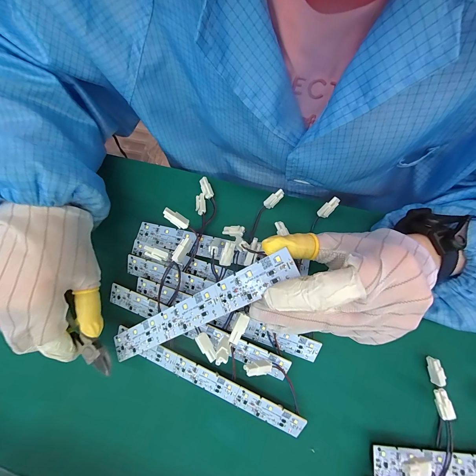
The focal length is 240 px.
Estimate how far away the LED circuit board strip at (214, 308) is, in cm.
19.5
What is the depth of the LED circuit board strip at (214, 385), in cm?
22.9
